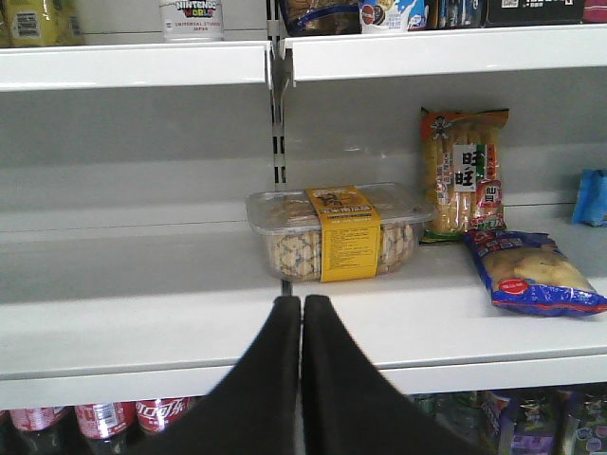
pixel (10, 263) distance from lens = 0.709 m
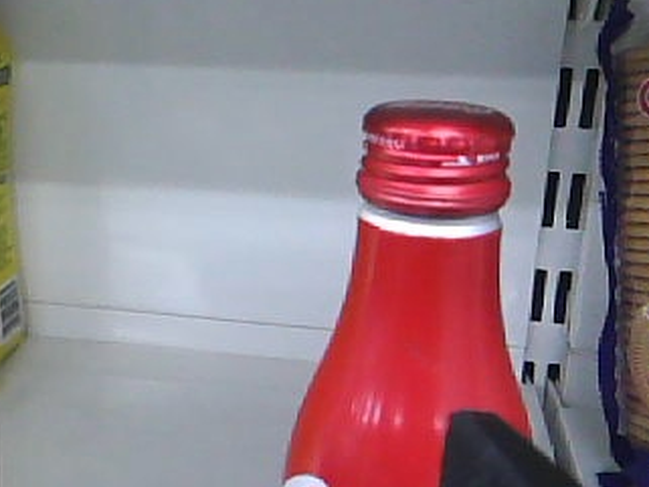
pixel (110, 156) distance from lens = 0.498 m
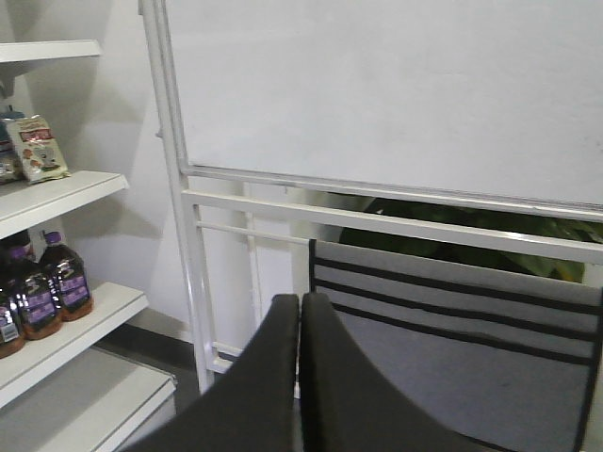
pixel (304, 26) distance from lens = 0.634 m
